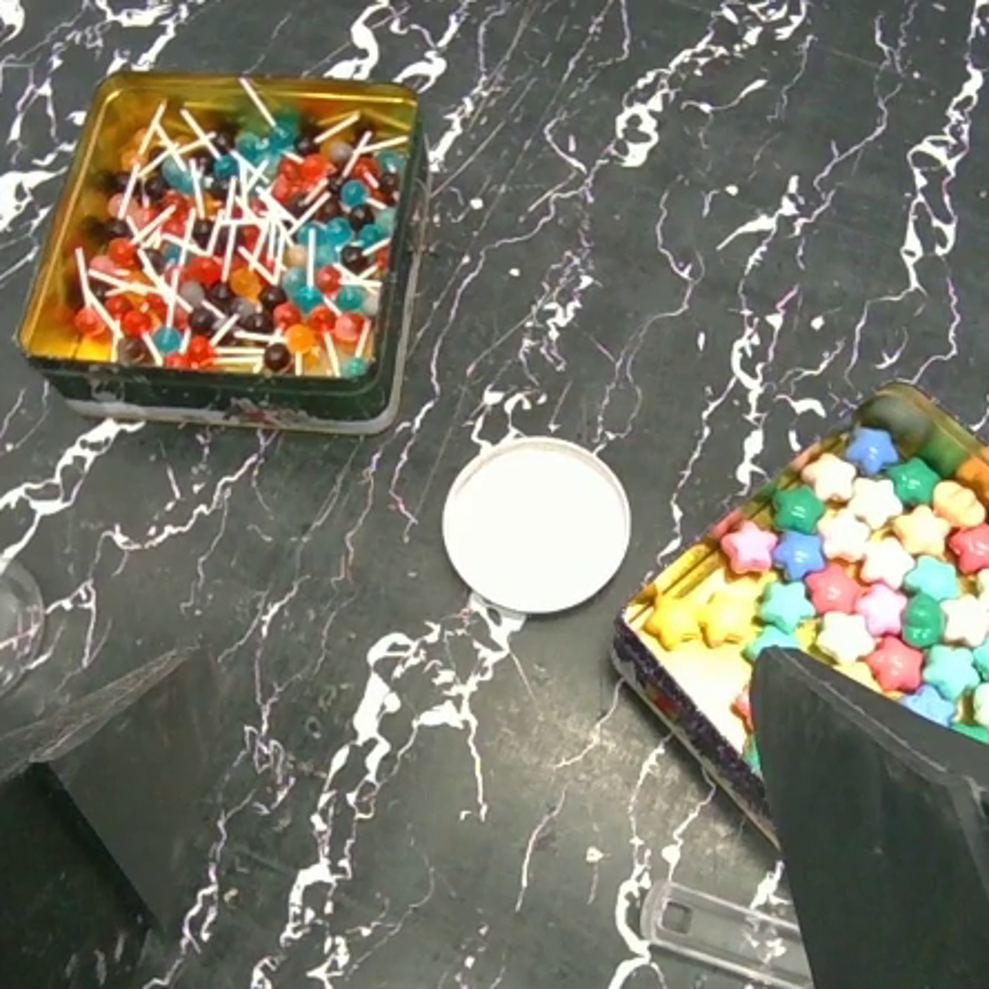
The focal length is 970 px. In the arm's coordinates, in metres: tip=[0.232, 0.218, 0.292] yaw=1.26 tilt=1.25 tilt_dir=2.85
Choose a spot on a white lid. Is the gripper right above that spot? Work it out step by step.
White lid: pixel (536, 523)
Where the gripper would land: (529, 830)
Gap right in the image ≈ 0.007 m
Gap up in the image ≈ 0.138 m
Image right, in the arm's axes = (cos(yaw), sin(yaw)) = (cos(1.26), sin(1.26)) = (0.306, 0.952)
Image up, in the arm's axes = (-sin(yaw), cos(yaw)) = (-0.952, 0.306)
Move = gap right * image right + gap up * image up = 0.007 * (0.306, 0.952) + 0.138 * (-0.952, 0.306) = (-0.129, 0.049) m
Target = tip + move = (0.232, 0.218) + (-0.129, 0.049) = (0.103, 0.267) m
Length of the move = sqrt((-0.129)^2 + 0.049^2) = 0.138 m
Lined up (within 0.02 m)? 0.138 >= 0.02, so no
